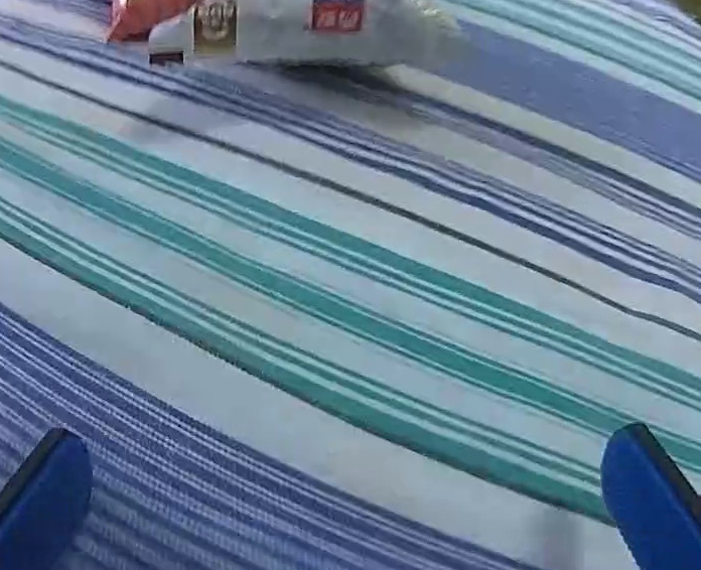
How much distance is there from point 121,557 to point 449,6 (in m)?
0.246

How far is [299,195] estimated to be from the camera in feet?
0.554

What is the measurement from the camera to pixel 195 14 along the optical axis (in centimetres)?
16.1

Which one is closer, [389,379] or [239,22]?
[389,379]

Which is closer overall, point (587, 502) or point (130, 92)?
point (587, 502)

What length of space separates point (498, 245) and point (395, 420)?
62mm

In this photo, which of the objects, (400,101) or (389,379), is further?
(400,101)

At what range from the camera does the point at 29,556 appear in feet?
0.271

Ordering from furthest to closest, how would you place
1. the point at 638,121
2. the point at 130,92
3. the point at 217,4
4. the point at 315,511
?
the point at 638,121, the point at 130,92, the point at 217,4, the point at 315,511

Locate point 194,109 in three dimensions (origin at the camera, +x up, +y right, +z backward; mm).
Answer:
(56, -49, -188)

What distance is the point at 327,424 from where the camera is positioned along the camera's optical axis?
129 millimetres

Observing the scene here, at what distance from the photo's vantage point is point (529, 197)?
0.594 feet

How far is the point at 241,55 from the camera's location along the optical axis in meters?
0.167

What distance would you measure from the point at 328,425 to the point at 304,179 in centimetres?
7.4

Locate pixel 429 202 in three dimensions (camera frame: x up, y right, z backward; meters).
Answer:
(0.023, 0.022, -0.173)

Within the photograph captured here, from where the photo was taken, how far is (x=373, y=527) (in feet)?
0.381

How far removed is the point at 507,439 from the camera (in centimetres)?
13.2

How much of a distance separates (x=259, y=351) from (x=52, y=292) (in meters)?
0.054

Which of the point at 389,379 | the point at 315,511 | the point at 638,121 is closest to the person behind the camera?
the point at 315,511

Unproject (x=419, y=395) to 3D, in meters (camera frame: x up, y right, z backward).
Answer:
(-0.025, 0.015, -0.136)

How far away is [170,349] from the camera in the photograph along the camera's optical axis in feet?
0.442

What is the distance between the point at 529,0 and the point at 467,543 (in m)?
0.255

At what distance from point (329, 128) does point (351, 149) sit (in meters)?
0.011
